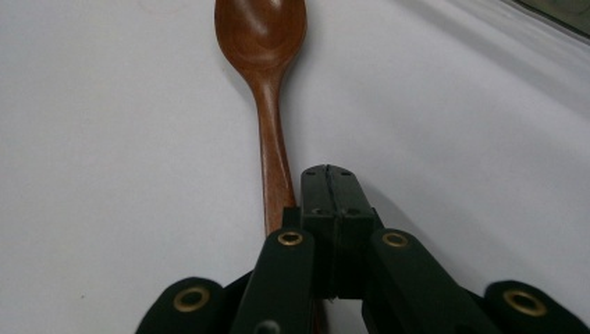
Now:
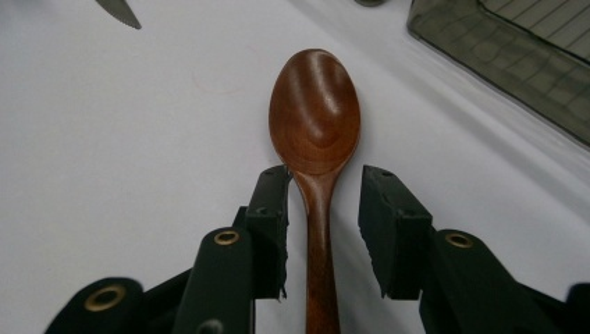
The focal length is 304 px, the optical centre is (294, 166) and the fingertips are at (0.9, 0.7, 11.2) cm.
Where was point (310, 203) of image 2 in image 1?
[261, 94]
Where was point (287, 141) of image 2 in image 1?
[236, 46]
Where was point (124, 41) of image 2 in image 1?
out of view
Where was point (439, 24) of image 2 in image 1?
out of view
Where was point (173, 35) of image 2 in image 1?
out of view
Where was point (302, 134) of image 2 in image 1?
[252, 39]
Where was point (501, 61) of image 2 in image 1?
out of view
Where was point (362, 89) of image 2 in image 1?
out of view
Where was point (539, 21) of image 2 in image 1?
out of view
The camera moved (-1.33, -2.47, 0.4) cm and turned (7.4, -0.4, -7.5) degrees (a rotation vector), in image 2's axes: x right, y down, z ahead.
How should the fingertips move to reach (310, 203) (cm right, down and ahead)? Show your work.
In image 1: (261, 94)
Lens distortion: small
With the camera's turn undone = (261, 94) rotated by (-7.4, 0.4, 7.5) degrees = (271, 131)
Disparity in y = 131 - 203 = -72 px
Pixels from centre = 131 - 166 = -35 px
Depth = (focal length · move down - pixels from centre · move ahead) / disparity = (304 · (-2.47) - (-35) · 0.4) / (-72) = (-750.88 - (-14)) / (-72) = -736.88 / (-72) = 10.2 cm
Right of the camera = (x - centre x) · depth / focal length = (310 - 294) · 10.2 / 304 = 0.5 cm
Down from the camera = (y - centre y) · depth / focal length = (203 - 166) · 10.2 / 304 = 1.2 cm
Offset = (right, down, depth) - fingertips = (0.5, 1.2, 10.2) - (0.9, 0.7, 11.2) = (-0.4, 0.5, -1.0) cm
Between the fingers? yes
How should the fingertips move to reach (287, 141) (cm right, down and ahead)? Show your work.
In image 1: (236, 46)
Lens distortion: small
With the camera's turn undone = (236, 46) rotated by (-7.4, 0.4, 7.5) degrees = (254, 83)
Disparity in y = 83 - 141 = -58 px
Pixels from centre = 83 - 166 = -83 px
Depth = (focal length · move down - pixels from centre · move ahead) / disparity = (304 · (-2.47) - (-83) · 0.4) / (-58) = (-750.88 - (-33.2)) / (-58) = -717.68 / (-58) = 12.4 cm
Right of the camera = (x - centre x) · depth / focal length = (287 - 294) · 12.4 / 304 = -0.3 cm
Down from the camera = (y - centre y) · depth / focal length = (141 - 166) · 12.4 / 304 = -1.0 cm
Offset = (right, down, depth) - fingertips = (-0.3, -1.0, 12.4) - (0.9, 0.7, 11.2) = (-1.2, -1.7, 1.2) cm
Between the fingers? no
